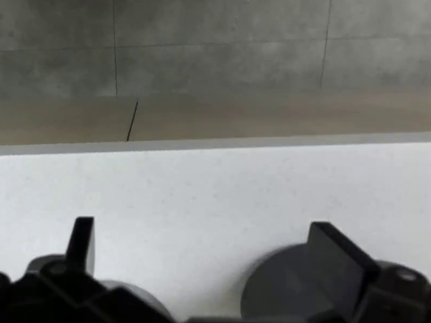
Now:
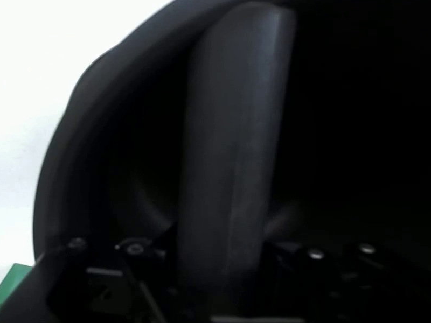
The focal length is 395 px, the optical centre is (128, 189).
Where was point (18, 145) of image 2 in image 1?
out of view
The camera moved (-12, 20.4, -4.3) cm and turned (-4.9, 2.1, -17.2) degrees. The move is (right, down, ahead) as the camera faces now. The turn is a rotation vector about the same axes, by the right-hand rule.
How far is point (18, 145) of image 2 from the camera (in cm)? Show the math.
Same point in image 1: out of view, so can't triangulate
Depth by eye ~ 51.5 cm
